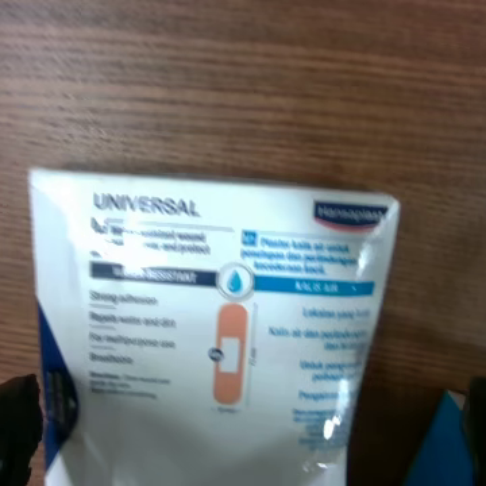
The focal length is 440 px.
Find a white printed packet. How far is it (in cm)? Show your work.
Pixel: (209, 281)
Opposite edges: (41, 328), (374, 328)
Apparent size = 374 - 41 = 333 px
True size ≈ 7.6 cm
Depth = focal length · true size / apparent size = 440 · 7.6 / 333 = 10.0 cm
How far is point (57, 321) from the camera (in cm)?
9.8
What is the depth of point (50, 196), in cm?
9.2
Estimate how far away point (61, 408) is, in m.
0.10
